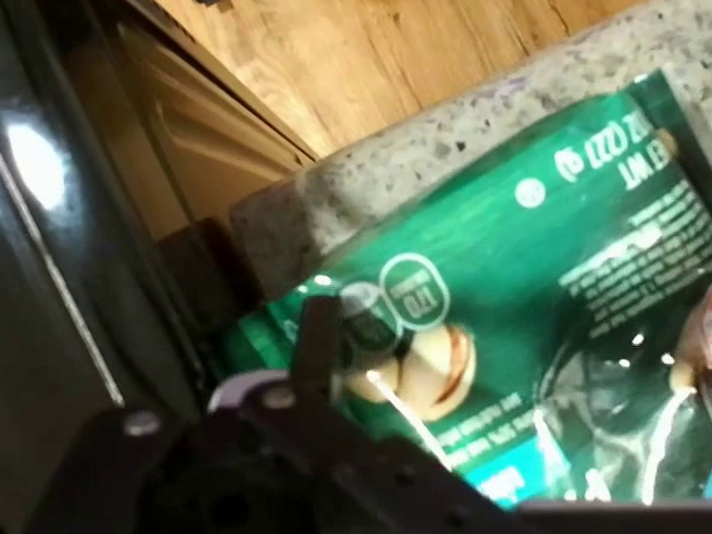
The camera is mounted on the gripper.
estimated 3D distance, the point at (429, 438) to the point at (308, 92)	92.2 centimetres
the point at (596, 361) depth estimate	15.3 centimetres
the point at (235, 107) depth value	35.5 centimetres
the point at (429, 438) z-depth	15.7 centimetres
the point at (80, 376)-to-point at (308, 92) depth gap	87.8 centimetres
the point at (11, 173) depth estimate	15.5 centimetres
